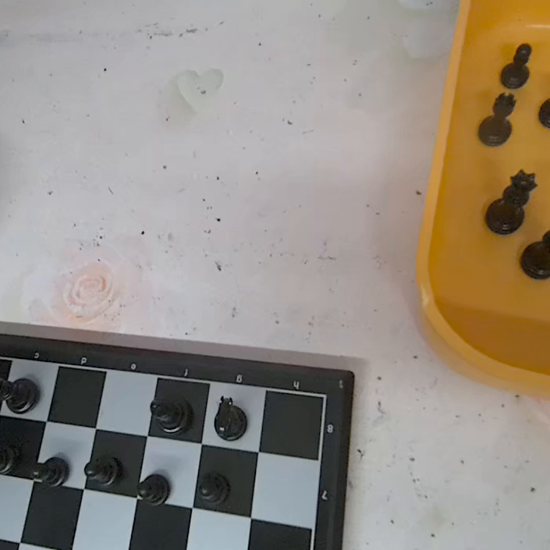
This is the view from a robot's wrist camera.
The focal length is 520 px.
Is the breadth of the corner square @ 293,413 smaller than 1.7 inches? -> Yes
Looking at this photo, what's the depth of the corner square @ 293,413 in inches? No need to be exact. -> Around 11 inches.
